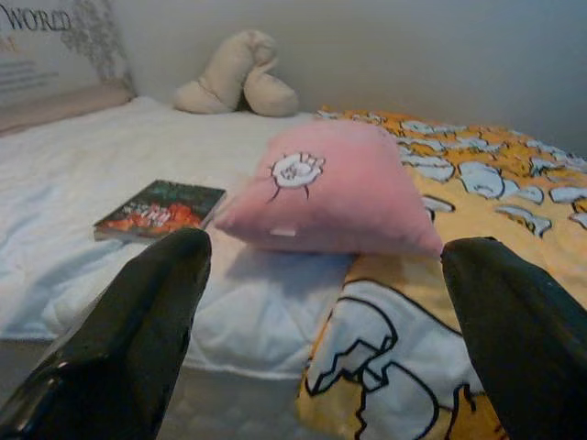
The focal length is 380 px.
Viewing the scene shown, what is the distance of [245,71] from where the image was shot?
1366mm

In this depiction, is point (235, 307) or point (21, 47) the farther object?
point (21, 47)

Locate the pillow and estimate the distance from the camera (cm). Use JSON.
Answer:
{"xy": [331, 188], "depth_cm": 42.0}

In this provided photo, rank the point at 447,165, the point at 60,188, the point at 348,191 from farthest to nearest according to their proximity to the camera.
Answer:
the point at 447,165, the point at 60,188, the point at 348,191

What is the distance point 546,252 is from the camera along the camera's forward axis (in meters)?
0.471

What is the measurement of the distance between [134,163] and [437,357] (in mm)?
713

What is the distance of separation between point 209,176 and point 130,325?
74.1 centimetres

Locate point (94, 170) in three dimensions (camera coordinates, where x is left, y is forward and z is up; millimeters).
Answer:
(418, 771, 105)

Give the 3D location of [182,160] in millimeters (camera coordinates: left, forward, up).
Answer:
(261, 851, 138)

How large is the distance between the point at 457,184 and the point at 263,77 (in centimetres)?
87.1

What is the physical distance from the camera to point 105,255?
51.0 centimetres

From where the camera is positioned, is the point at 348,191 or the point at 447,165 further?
the point at 447,165

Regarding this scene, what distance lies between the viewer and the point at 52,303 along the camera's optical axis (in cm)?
45.5

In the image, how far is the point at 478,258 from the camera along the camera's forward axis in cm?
8.7

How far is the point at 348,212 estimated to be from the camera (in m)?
0.409

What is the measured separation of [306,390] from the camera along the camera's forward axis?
40.7 centimetres

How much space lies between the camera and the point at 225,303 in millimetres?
449
